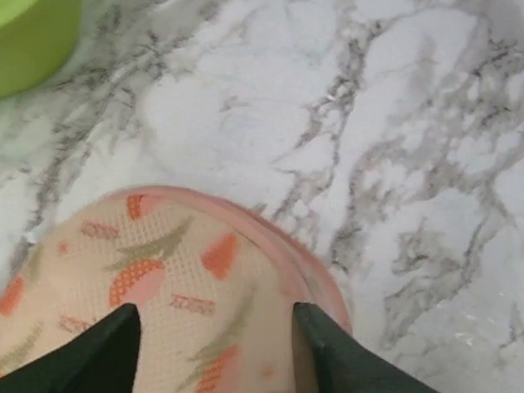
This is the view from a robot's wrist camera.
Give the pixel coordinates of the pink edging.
(307,263)

